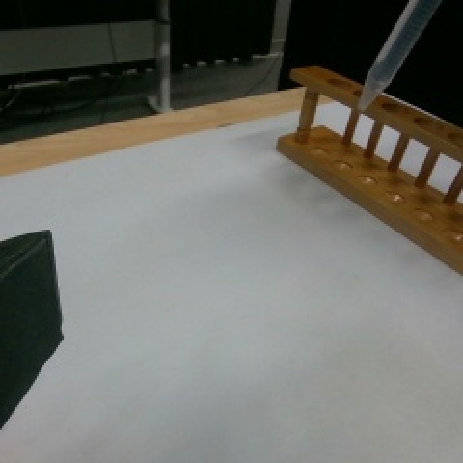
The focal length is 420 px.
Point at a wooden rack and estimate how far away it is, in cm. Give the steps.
Pixel: (421, 211)
Edge pixels: (392, 226), (440, 119)
Apparent size = √((440 - 392)² + (226 - 119)²) = 117 px
Real size ≈ 9.2 cm
Distance from the camera = focal length · real size / apparent size = 420 · 9.2 / 117 = 33.0 cm
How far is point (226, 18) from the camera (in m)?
2.322
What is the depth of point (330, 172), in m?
0.393
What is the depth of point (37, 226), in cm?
31.9
